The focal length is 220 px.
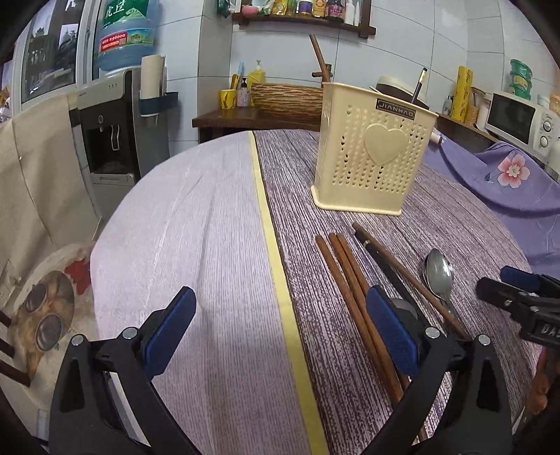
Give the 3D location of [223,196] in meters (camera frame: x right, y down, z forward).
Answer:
(-0.075, -0.039, 0.278)

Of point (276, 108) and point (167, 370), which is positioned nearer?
point (167, 370)

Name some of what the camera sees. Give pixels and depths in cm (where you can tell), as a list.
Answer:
- wooden counter (245, 117): 76.6 cm
- round table (210, 228): 22.5 cm
- yellow strip (270, 224): 23.9 cm
- water dispenser (116, 116)
- cream perforated utensil holder (375, 154): 22.5 cm

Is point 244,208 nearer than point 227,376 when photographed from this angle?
No

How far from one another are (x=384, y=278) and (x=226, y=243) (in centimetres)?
15.8

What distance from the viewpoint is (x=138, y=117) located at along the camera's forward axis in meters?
0.595

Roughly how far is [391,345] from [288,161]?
357 mm

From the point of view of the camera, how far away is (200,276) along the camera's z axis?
0.567ft

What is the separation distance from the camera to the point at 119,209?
24.0 cm

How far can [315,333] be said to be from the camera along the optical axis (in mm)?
141

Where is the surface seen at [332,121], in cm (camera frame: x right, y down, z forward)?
(5.6, -11.2, 20.7)

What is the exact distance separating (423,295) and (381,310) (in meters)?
0.121

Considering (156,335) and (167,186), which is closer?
(156,335)

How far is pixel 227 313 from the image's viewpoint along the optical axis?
149mm

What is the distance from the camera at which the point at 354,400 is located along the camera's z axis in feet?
0.326

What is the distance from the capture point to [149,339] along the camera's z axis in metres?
0.063

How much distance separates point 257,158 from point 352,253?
26.1cm

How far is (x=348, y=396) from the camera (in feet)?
0.336
